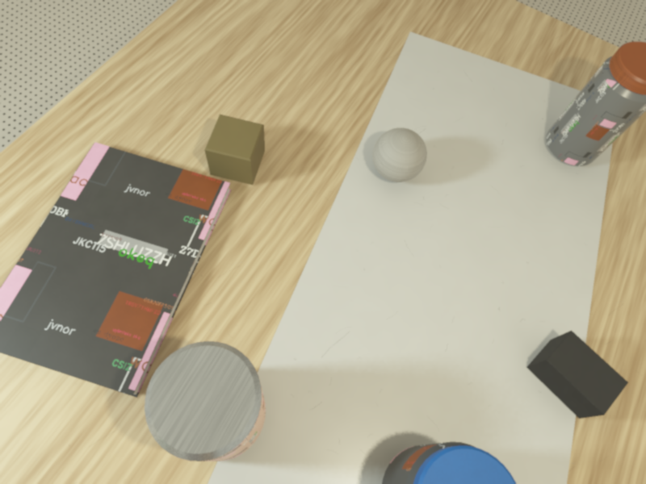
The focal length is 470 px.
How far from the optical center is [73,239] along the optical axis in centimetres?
43.8

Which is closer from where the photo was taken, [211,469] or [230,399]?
[230,399]

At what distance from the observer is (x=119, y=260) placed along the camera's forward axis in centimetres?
43.3

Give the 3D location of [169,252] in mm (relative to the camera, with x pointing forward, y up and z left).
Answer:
(441, -10, 145)

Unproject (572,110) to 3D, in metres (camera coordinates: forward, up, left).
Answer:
(0.500, 0.141, -0.268)

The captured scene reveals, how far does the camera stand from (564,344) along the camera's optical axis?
1.344 feet

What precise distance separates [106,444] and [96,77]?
400 mm

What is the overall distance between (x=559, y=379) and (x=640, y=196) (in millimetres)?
268

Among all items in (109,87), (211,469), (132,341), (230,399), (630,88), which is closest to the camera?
(230,399)

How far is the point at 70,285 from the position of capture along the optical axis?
41.9cm

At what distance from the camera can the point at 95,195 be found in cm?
46.0

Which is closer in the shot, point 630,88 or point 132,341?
point 132,341

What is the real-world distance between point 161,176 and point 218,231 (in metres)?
0.082

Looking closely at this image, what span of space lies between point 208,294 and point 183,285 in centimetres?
2.4

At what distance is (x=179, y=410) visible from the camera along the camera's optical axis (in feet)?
0.959

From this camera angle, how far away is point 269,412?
399mm

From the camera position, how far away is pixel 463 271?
47.3cm
